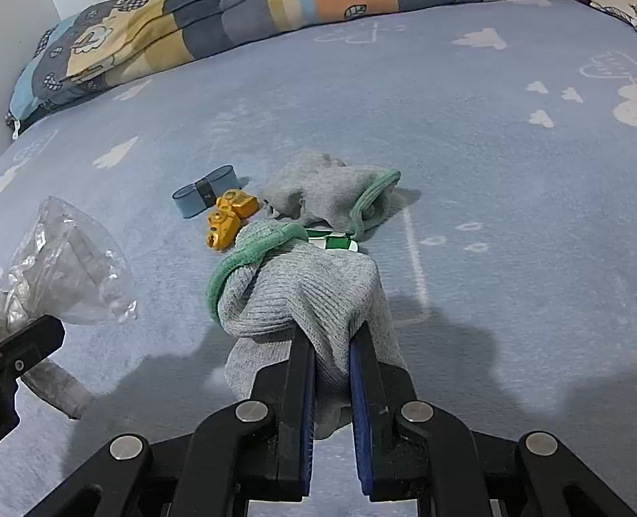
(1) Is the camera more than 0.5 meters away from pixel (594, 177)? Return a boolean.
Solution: False
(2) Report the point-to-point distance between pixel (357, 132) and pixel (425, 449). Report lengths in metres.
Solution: Approximately 0.377 meters
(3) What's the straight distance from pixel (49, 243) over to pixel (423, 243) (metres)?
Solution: Approximately 0.237 meters
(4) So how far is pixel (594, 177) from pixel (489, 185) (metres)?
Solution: Approximately 0.097 meters
